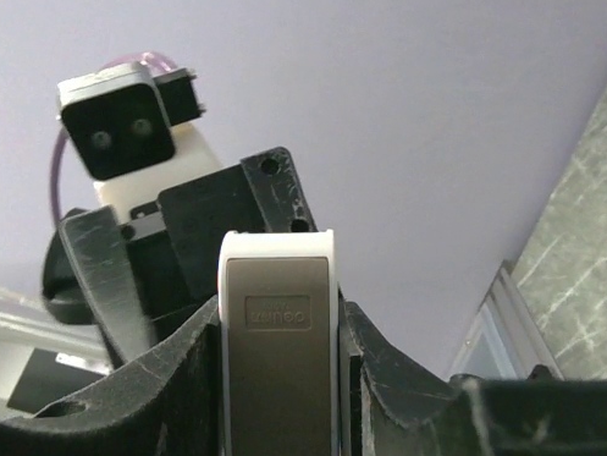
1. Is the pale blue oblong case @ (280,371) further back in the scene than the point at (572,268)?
Nope.
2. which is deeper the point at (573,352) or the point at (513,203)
The point at (513,203).
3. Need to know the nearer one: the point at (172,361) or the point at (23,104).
The point at (172,361).
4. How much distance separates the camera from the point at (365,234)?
Approximately 74.2 centimetres.
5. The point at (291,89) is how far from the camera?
Approximately 66.2 centimetres.
